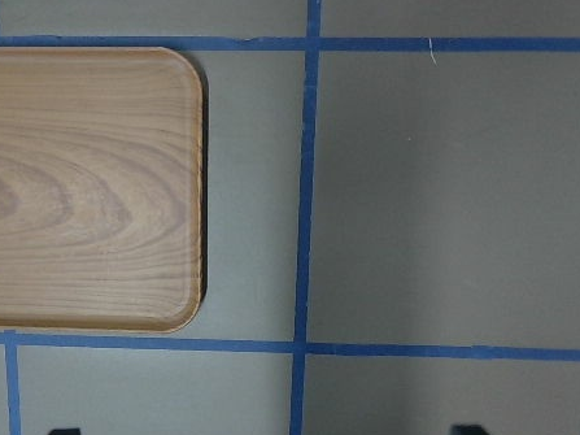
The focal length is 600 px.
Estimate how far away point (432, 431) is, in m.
0.502
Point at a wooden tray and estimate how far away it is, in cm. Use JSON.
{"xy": [1, 185], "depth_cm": 47.9}
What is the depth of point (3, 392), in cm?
51.7
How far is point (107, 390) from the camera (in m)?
0.511
